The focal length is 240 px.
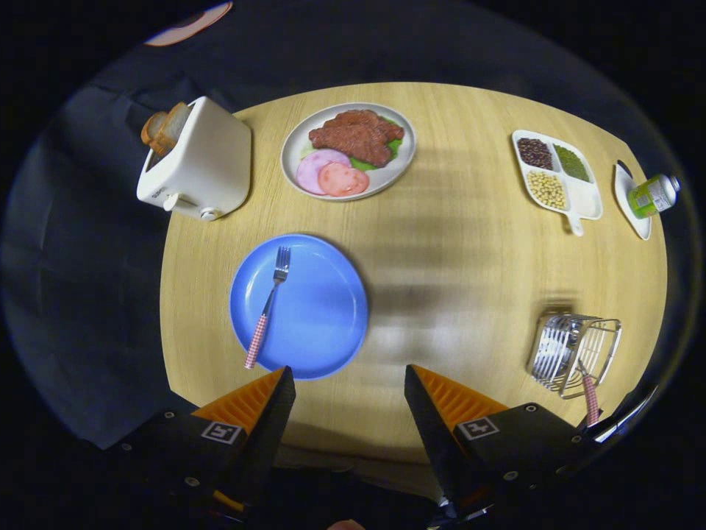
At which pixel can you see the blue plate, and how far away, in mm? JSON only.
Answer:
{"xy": [327, 324], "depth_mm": 301}

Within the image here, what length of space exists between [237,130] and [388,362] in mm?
504

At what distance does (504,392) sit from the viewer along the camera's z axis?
0.233 meters

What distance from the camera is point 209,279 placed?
14.75 inches

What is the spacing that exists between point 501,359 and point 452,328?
3.45 inches

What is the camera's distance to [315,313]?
308 mm

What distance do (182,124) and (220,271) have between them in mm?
295

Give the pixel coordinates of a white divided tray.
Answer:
(588,199)

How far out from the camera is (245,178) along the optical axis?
1.146 ft

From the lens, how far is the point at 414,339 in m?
0.279

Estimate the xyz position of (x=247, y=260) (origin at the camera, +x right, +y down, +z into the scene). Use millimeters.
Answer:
(-149, -9, 318)

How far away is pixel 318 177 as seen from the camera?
1.063 feet

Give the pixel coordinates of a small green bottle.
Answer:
[652, 196]

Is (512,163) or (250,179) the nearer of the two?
(512,163)

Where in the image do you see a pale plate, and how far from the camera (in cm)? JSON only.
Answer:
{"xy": [298, 151], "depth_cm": 35.1}

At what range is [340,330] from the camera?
29.3 cm

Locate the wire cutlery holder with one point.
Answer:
(573, 353)

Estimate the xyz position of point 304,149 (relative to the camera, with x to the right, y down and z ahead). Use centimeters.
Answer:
(-7.8, -22.0, 35.0)

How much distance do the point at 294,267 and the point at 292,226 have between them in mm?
73

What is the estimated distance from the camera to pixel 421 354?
274 mm

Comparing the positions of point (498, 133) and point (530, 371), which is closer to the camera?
point (530, 371)

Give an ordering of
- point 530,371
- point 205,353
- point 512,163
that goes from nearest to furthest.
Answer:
point 530,371 → point 512,163 → point 205,353

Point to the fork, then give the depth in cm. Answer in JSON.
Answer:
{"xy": [269, 303], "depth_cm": 32.4}
